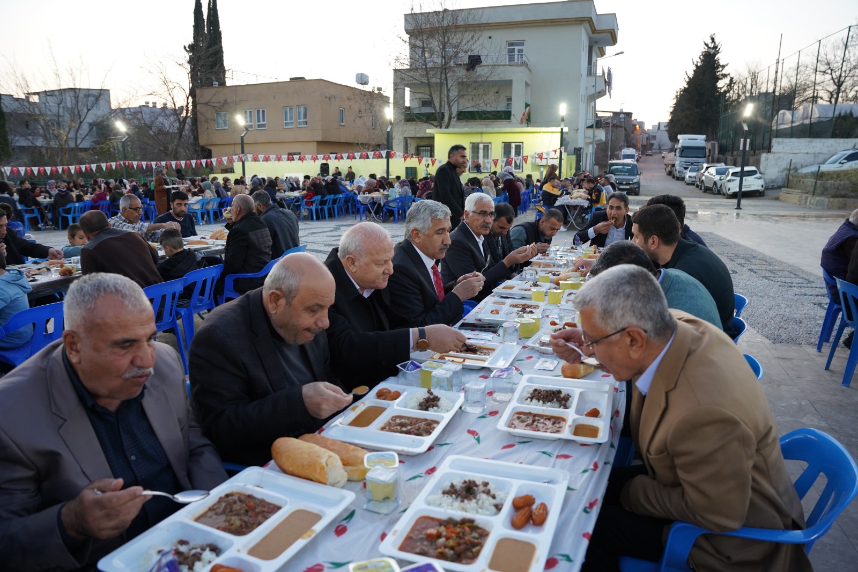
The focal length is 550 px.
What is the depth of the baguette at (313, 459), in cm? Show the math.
Opposite edges: (271, 449), (346, 472)
True size ≈ 28.8 cm
Size in the image = √((346 − 271)² + (472 − 449)²) = 78 px
Depth = focal length × true size / size in the image = 550 × 28.8 / 78 = 203.1 cm
